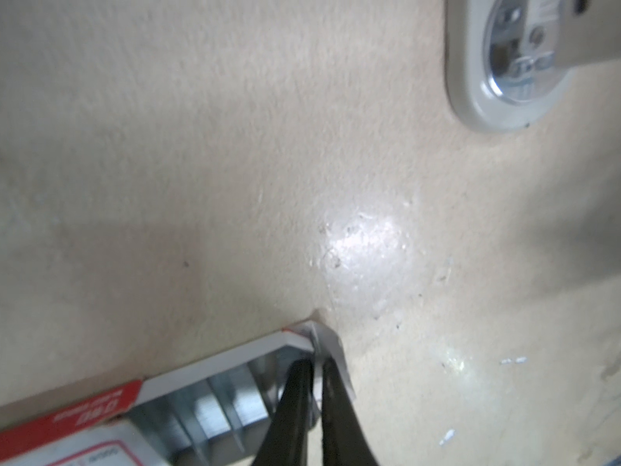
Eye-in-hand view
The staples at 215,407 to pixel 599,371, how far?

around 7.9 inches

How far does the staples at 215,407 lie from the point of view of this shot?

around 3.5 inches

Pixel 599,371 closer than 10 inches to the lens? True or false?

true

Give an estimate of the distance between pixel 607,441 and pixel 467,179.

around 9.1 inches

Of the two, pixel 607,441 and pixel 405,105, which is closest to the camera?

pixel 405,105

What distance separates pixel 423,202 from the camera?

around 3.3 inches

